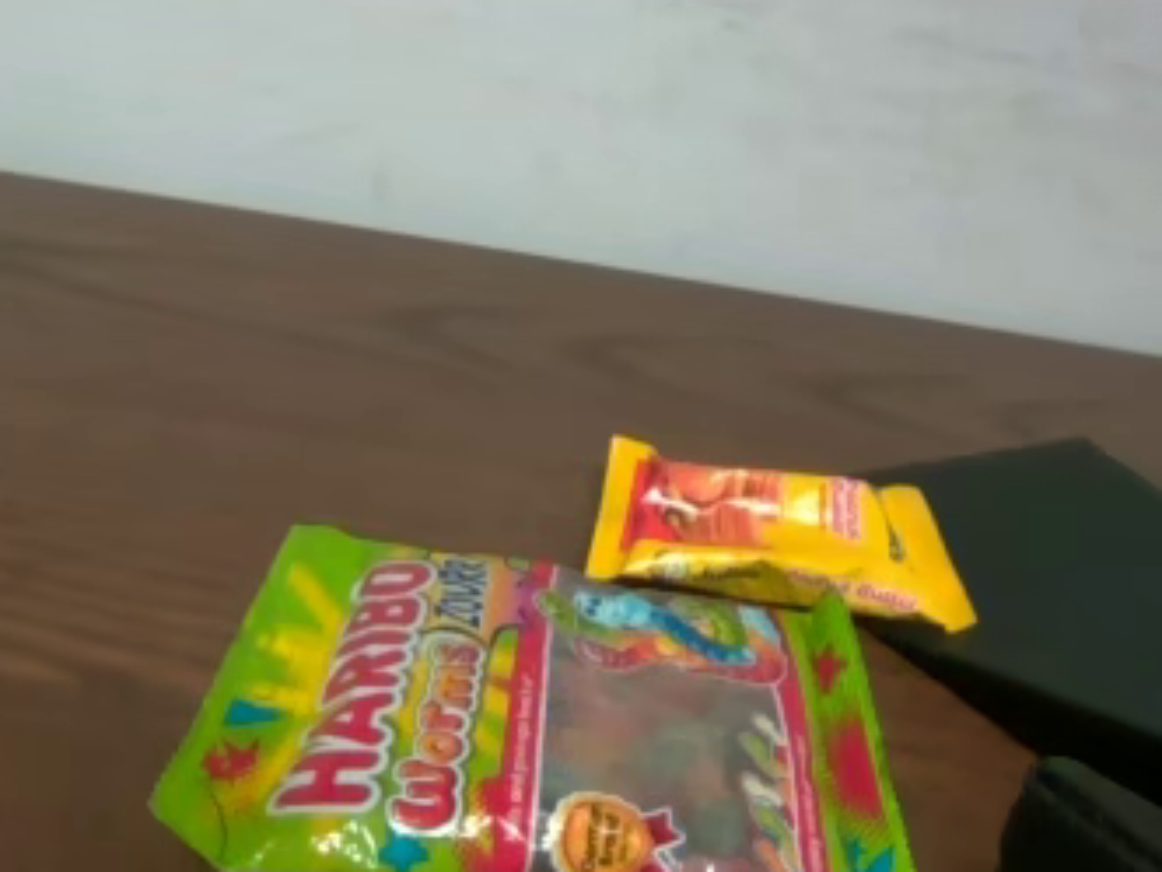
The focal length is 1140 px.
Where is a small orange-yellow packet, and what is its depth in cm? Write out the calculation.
Pixel: (778, 537)
Edges: (600, 505), (950, 560)
Apparent size = sqrt((950 - 600)^2 + (560 - 505)^2) = 354 px
Physical size ≈ 12.1 cm
Depth = focal length * physical size / apparent size = 1140 * 12.1 / 354 = 39.0 cm
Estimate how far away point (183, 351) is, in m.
0.479
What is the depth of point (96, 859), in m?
0.271
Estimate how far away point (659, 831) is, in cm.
27.8
